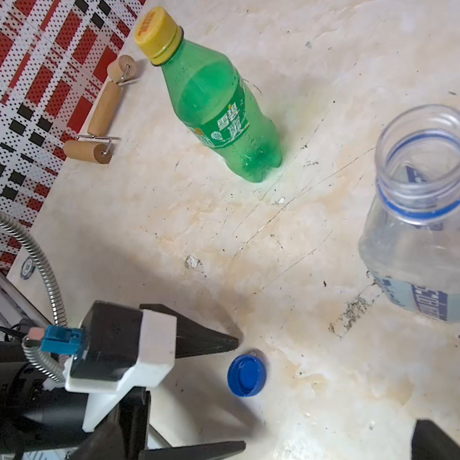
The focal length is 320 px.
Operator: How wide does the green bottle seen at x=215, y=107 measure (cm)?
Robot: The span of the green bottle seen at x=215, y=107 from edge to edge is 5.9 cm.
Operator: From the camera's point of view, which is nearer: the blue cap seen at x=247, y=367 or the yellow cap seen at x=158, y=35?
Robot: Checking the blue cap seen at x=247, y=367 against the yellow cap seen at x=158, y=35, the one with less depth is the yellow cap.
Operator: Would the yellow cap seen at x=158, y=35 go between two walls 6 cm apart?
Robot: yes
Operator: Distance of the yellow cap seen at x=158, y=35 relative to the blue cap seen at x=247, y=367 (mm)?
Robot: The yellow cap seen at x=158, y=35 lies at a distance from the blue cap seen at x=247, y=367 of about 246 mm.
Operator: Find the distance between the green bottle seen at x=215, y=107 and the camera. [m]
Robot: The depth of the green bottle seen at x=215, y=107 is 0.258 m.
